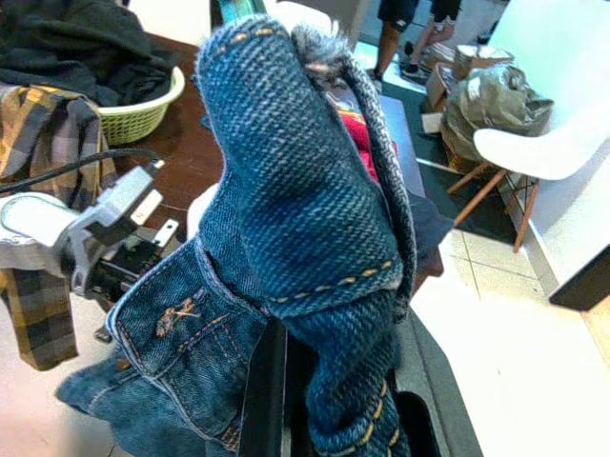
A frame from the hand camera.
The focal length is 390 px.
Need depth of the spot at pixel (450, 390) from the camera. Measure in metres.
Approx. 0.07 metres

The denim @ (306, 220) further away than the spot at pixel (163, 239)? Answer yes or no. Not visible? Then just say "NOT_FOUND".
No

